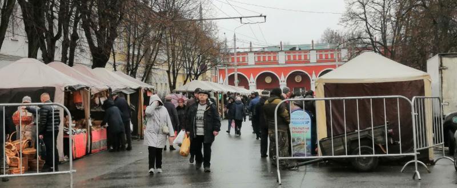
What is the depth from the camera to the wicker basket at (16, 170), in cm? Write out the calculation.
Opposite edges: (9, 170), (25, 170)
Real size across the line of sight ≈ 31.6 cm
Size in pixels = 25 − 9 = 16 px
Focal length ≈ 570 px
Distance from the camera = focal length × real size / size in pixels = 570 × 31.6 / 16 = 1125.8 cm
